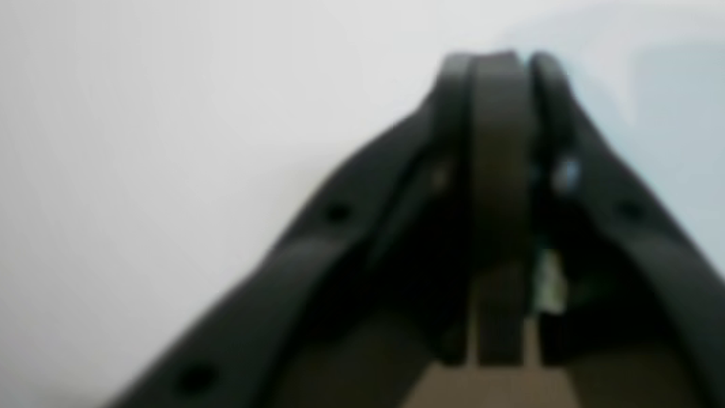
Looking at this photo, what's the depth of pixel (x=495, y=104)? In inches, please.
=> 4 inches.
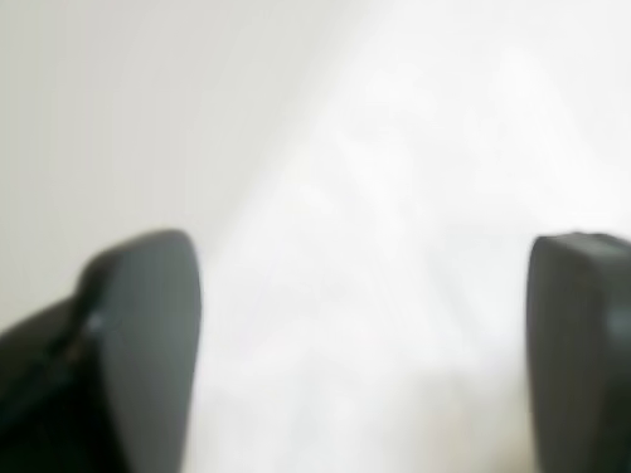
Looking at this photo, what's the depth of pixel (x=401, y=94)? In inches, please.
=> 7 inches.
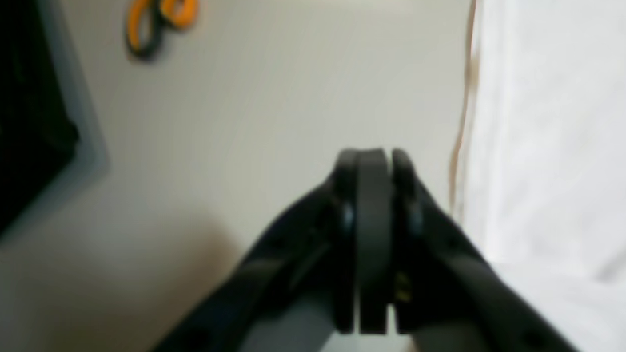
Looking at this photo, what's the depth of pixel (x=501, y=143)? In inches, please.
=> 9 inches.
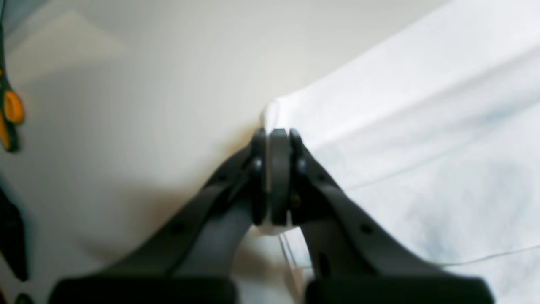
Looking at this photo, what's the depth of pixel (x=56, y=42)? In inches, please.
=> 10 inches.
